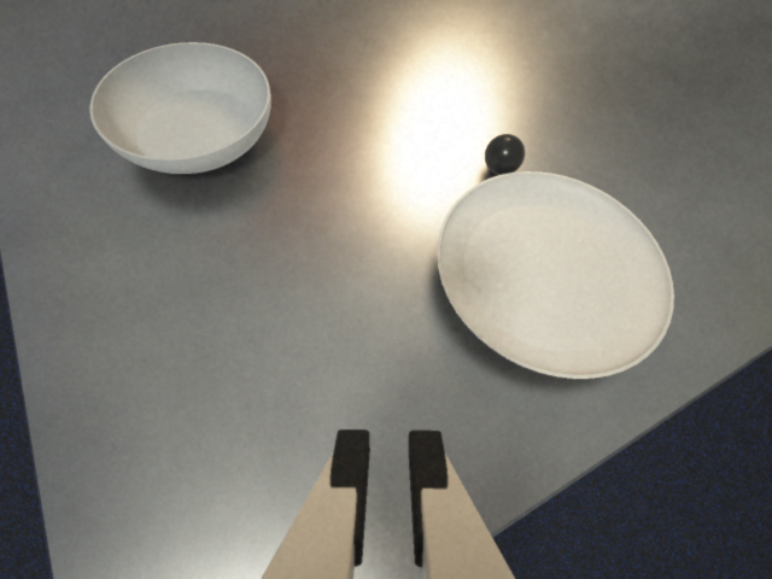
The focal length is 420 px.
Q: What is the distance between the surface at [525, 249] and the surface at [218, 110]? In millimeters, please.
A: roughly 247 millimeters
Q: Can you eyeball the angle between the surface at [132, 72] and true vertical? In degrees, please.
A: roughly 14 deg
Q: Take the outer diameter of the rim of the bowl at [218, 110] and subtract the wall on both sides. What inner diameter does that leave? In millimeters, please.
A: roughly 112 millimeters
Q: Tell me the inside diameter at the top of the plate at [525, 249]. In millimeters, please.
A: roughly 143 millimeters
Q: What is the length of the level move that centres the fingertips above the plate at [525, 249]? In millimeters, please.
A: roughly 162 millimeters
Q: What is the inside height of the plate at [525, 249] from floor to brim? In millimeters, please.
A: roughly 12 millimeters
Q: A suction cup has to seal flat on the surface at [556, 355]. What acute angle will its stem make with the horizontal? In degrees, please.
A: roughly 70 deg
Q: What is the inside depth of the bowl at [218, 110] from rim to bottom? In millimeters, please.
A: roughly 27 millimeters
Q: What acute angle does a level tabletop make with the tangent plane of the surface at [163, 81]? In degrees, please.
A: roughly 50 deg
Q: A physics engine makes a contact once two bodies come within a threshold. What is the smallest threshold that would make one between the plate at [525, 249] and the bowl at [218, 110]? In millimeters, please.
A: roughly 137 millimeters
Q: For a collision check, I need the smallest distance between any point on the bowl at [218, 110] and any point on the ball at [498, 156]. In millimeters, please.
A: roughly 154 millimeters
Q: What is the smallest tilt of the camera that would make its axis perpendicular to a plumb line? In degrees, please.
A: roughly 63 deg
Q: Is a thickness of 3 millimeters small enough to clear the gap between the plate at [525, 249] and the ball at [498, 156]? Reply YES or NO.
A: YES
